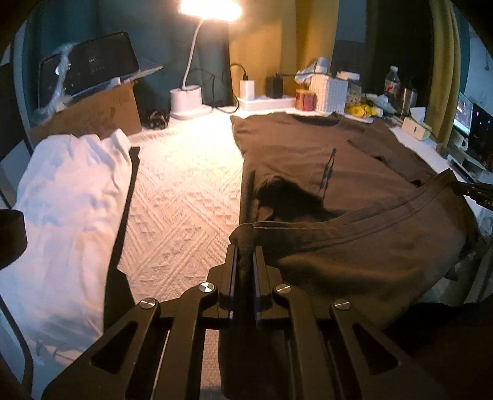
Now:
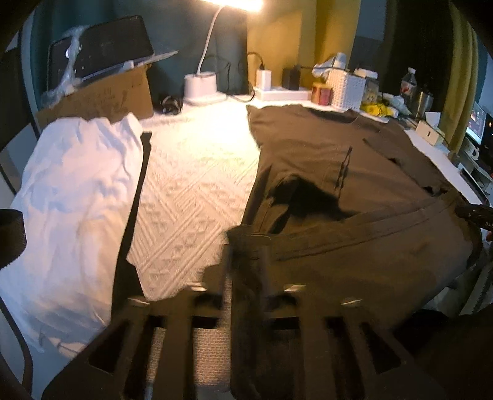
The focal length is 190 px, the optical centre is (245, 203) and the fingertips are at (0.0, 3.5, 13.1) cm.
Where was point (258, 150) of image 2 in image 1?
[242, 158]
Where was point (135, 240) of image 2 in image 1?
[125, 250]
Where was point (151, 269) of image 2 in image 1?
[140, 277]
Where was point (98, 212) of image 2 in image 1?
[90, 224]
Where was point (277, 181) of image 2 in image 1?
[261, 183]
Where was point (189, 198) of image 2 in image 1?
[176, 208]
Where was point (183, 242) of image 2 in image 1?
[170, 249]
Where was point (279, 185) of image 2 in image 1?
[262, 187]
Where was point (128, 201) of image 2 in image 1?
[118, 213]
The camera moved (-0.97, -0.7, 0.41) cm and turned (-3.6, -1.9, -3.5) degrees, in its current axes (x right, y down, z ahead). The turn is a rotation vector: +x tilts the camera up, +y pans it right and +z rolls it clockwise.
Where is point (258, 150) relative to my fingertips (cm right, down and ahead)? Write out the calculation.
Same point in image 1: (242, 158)
Lens distortion: small
With the camera's turn undone = (242, 158) rotated by (3.6, 1.9, 3.5) degrees = (251, 145)
Shift in x = 251 − 258 = -7 px, too small to triangulate
Estimated depth ≈ 27.2 cm
Right of the camera ≈ 1.9 cm
Down from the camera ≈ -7.8 cm
Offset = (right, down, depth) − fingertips = (1.9, -7.8, 27.2) − (0.0, 3.5, 13.1) = (1.9, -11.3, 14.1) cm
Would the fingertips close on that exact spot? no
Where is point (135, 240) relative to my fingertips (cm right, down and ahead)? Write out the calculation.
Same point in image 1: (125, 250)
Lens distortion: too large to triangulate
Estimated depth ≈ 16.3 cm
Right of the camera ≈ -10.9 cm
Down from the camera ≈ 3.7 cm
Offset = (right, down, depth) − fingertips = (-10.9, 3.7, 16.3) − (0.0, 3.5, 13.1) = (-10.9, 0.2, 3.2) cm
Would the fingertips close on that exact spot? no
